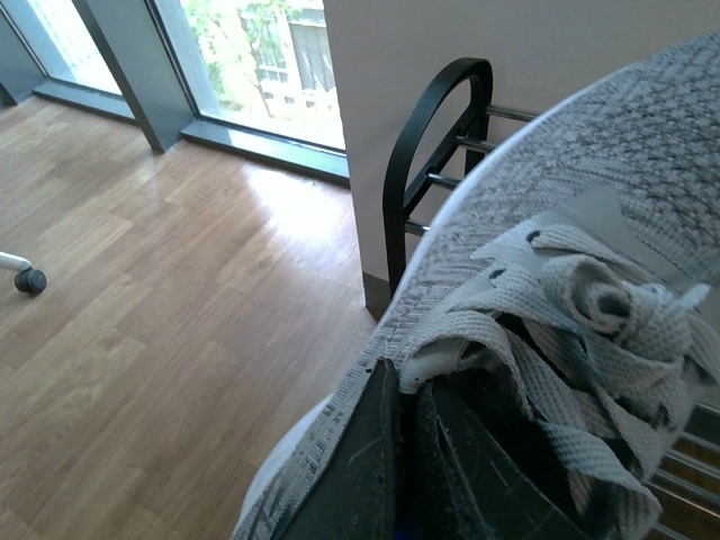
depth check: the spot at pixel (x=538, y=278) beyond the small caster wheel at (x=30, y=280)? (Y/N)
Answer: N
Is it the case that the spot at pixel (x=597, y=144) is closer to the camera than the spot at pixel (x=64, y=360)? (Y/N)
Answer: Y
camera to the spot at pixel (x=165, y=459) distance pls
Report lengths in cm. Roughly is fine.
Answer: The camera is 85 cm from the spot at pixel (x=165, y=459).
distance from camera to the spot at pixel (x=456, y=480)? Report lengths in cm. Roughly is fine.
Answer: Depth: 6 cm.
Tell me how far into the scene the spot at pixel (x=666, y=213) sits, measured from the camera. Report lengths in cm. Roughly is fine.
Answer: Depth: 13 cm.
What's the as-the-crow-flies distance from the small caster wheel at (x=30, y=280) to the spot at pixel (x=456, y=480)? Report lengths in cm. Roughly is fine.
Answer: Approximately 142 cm.
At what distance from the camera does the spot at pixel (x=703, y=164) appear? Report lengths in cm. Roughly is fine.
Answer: Close to 11 cm.
